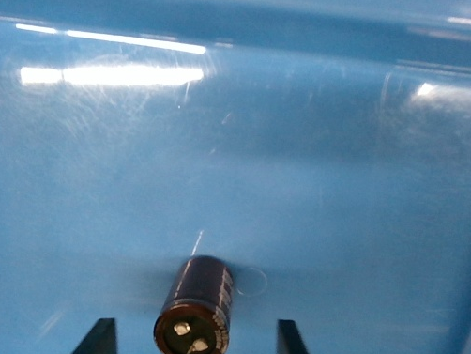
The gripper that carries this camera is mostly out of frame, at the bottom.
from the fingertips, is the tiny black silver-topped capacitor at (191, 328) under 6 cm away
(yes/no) Yes.
